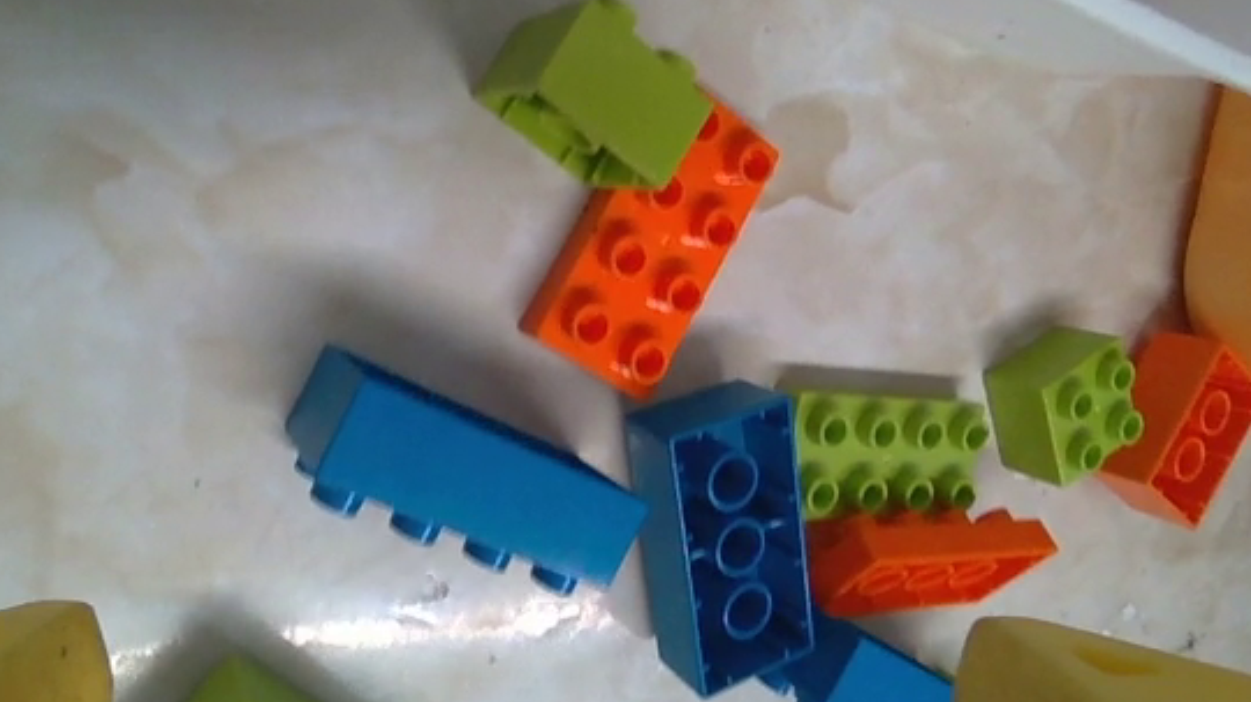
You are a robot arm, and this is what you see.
range to the lime green square lego located at (617, 107): 6.3 inches
width of the lime green square lego located at (617, 107) in scene: 1.6 inches
true distance the blue brick located at (374, 436) to the small lime green lego located at (1059, 397): 7.4 inches
farther from viewpoint the blue brick located at (374, 436) vs the small lime green lego located at (1059, 397): The small lime green lego
